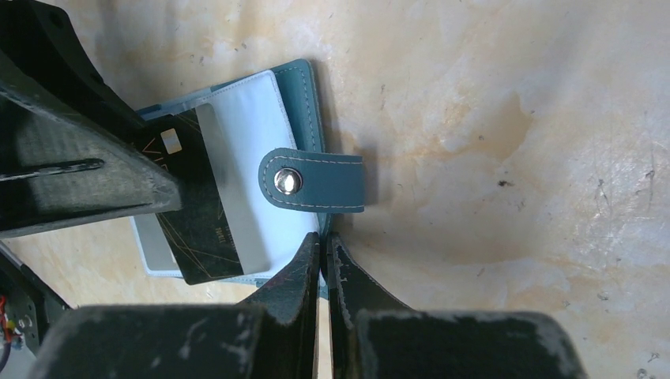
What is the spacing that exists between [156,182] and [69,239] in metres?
0.21

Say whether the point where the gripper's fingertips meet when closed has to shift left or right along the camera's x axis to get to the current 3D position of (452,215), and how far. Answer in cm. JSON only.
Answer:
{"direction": "right", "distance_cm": 4.7}

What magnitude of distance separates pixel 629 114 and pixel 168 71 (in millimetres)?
194

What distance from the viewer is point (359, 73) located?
0.13 metres

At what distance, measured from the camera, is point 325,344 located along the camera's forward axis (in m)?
0.11

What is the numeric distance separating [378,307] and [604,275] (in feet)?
0.27

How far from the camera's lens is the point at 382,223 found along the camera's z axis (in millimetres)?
139

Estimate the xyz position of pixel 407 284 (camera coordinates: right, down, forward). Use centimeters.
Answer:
(3.0, 3.8, 14.1)

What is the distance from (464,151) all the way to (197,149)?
117mm

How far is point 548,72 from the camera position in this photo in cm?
10.0

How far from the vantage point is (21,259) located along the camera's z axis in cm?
35.8

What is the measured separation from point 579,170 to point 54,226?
0.617ft

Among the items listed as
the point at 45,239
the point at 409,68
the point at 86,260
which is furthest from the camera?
the point at 45,239

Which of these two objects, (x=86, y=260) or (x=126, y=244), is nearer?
(x=126, y=244)

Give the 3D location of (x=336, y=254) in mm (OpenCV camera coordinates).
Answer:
(0, 21, 114)

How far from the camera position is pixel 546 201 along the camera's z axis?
0.357 ft

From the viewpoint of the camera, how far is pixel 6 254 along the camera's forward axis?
375 millimetres

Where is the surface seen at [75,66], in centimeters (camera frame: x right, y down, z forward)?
(-12.5, -6.0, 16.3)

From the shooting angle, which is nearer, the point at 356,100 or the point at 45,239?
the point at 356,100

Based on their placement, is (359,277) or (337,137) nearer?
(359,277)

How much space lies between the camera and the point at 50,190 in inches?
5.26

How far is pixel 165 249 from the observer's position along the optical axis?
0.20 m

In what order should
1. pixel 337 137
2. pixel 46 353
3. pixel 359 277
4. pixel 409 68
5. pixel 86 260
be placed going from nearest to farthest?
pixel 46 353 → pixel 359 277 → pixel 409 68 → pixel 337 137 → pixel 86 260

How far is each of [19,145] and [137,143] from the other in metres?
0.04

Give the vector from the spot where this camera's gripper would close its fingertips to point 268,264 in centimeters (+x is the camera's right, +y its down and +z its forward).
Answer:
(-2.9, 1.5, 1.9)

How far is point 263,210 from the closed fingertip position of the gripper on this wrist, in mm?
33

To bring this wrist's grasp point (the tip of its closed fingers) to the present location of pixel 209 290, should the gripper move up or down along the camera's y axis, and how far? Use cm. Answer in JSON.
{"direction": "down", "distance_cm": 4.0}
